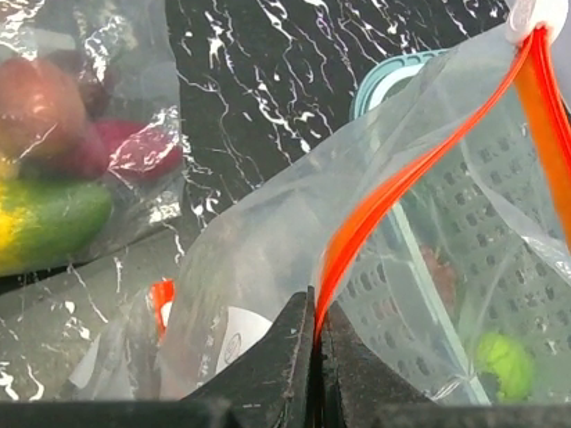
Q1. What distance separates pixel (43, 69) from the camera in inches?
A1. 13.5 inches

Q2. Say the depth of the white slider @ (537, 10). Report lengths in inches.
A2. 5.4 inches

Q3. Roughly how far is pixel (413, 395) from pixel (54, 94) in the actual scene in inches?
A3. 13.0 inches

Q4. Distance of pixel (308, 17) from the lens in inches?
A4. 23.0 inches

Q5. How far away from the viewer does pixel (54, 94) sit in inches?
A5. 13.7 inches

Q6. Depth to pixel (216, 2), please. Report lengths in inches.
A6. 21.4 inches

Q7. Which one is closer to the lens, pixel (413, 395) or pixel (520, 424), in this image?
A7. Pixel (520, 424)

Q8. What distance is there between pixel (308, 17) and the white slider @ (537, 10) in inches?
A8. 18.7 inches

